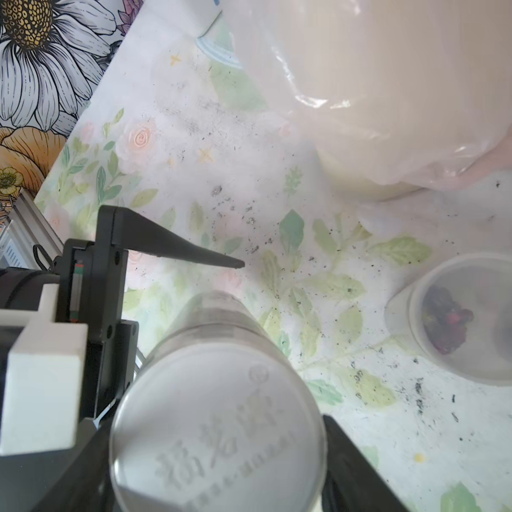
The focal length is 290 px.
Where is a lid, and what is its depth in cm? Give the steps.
Pixel: (218, 443)
Edge pixels: (112, 425), (323, 425)
Apparent size = 323 − 112 = 211 px
Physical size ≈ 6.2 cm
Depth = focal length × physical size / apparent size = 290 × 6.2 / 211 = 8.5 cm
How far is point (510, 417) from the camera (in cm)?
24.6
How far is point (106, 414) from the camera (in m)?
0.161
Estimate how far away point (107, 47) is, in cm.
55.8
